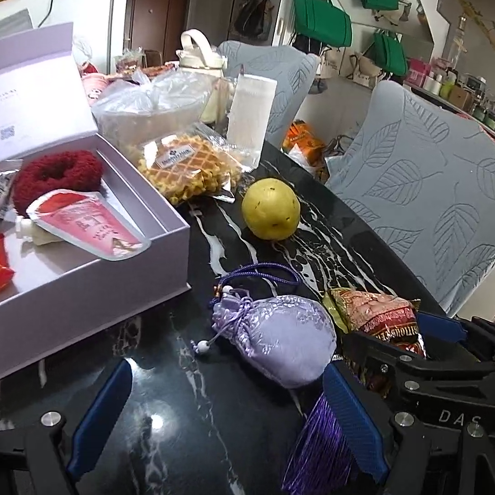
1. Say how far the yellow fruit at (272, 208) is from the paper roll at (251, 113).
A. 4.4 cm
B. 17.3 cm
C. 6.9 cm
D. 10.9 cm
B
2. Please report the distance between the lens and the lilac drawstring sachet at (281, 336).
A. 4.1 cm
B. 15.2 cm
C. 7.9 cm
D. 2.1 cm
B
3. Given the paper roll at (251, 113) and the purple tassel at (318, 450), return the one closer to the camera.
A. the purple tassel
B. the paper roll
A
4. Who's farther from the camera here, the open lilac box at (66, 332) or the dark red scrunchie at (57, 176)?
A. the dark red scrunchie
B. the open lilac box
A
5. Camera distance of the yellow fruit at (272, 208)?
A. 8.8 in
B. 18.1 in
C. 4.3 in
A
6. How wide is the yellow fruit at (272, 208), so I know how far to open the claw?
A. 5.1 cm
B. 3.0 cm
A
